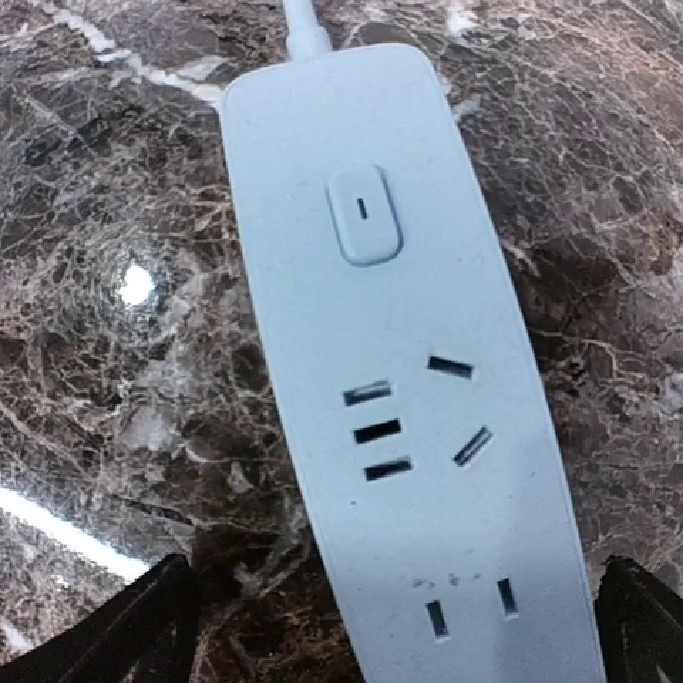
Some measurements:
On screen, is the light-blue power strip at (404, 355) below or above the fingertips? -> above
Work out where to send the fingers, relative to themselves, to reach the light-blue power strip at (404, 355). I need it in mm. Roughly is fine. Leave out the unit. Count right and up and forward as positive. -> [1, 51, 9]
